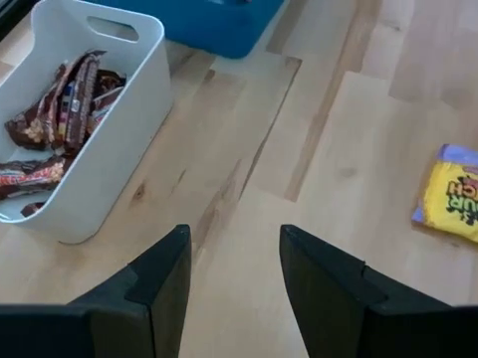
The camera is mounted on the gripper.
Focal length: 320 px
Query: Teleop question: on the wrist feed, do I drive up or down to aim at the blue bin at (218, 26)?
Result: To point straight at the blue bin at (218, 26), the robot's hand shifts in its camera picture up.
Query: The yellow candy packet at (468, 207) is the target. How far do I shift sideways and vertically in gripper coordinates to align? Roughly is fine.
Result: The sideways and vertical offset from the gripper's axis to the yellow candy packet at (468, 207) is 18 centimeters right and 4 centimeters down.
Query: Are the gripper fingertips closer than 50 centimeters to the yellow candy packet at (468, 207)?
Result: Yes.
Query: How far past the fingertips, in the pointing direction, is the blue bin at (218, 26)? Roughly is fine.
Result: Looking down the gripper's axis, the fingertips are behind the blue bin at (218, 26) by 25 centimeters.
